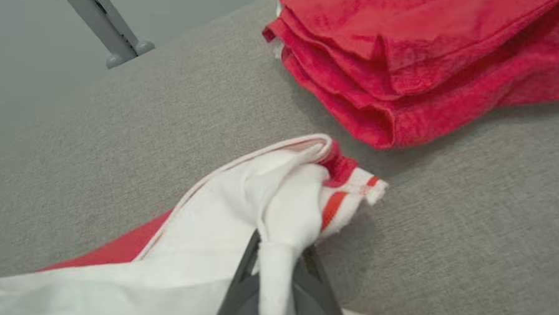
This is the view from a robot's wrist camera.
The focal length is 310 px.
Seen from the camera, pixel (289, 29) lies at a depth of 8.0 inches.
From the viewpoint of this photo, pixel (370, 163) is 6.7 inches away.
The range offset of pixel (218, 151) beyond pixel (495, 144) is 1.8 inches.
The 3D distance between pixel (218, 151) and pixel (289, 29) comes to 3.4 inches.
